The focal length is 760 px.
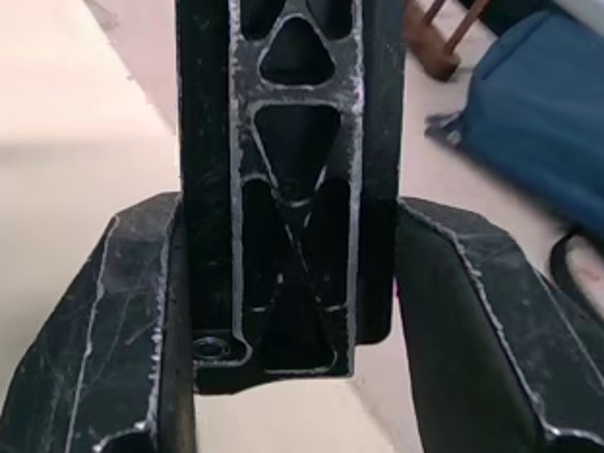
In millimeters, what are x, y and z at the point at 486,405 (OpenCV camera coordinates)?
(16, 16, 71)

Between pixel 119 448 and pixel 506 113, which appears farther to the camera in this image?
pixel 506 113

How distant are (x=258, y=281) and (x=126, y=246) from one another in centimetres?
2.1

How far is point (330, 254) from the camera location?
0.093 meters

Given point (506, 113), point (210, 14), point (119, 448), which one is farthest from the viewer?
point (506, 113)

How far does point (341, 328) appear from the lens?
0.096 meters

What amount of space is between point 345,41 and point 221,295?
0.110 ft

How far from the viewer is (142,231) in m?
0.080

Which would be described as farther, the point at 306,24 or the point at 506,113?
the point at 506,113

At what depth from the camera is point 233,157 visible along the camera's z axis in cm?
9.0

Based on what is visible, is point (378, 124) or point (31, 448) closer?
point (31, 448)

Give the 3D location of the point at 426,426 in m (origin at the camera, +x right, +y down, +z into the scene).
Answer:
(0.013, 0.022, 0.087)

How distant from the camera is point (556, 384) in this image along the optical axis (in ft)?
0.217

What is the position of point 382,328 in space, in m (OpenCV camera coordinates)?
(0.010, 0.012, 0.097)

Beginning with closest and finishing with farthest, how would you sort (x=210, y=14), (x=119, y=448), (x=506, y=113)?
(x=119, y=448), (x=210, y=14), (x=506, y=113)

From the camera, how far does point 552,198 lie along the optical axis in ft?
1.591

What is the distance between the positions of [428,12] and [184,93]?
0.553m

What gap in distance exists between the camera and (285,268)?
9.3 cm

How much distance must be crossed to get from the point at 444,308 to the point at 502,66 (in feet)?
1.507

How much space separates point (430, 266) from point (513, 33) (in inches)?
20.11

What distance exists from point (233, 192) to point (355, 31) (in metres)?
0.024

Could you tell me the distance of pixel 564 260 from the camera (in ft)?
1.539

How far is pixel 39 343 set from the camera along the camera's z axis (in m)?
0.068
